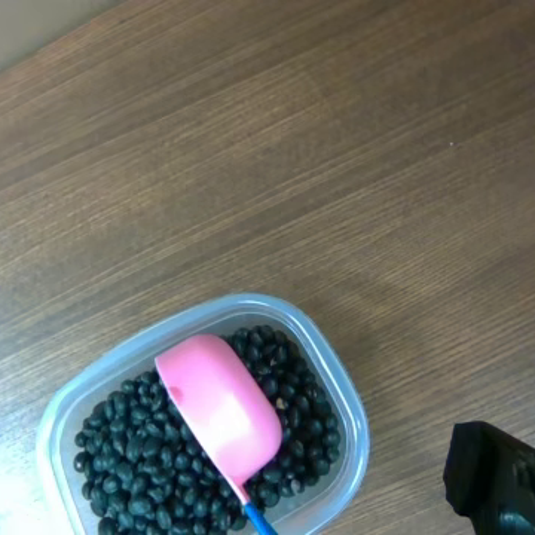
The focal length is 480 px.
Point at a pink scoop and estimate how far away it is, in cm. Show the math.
Pixel: (228, 413)
Edges: (181, 343), (263, 465)
Span in the image = sqrt((263 - 181)^2 + (465 - 343)^2) = 147 px
Actual span ≈ 6.9 cm
Depth = focal length * actual span / span in the image = 480 * 6.9 / 147 = 22.5 cm
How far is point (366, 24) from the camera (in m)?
0.36
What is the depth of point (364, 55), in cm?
34.9
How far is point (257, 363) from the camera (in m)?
0.26
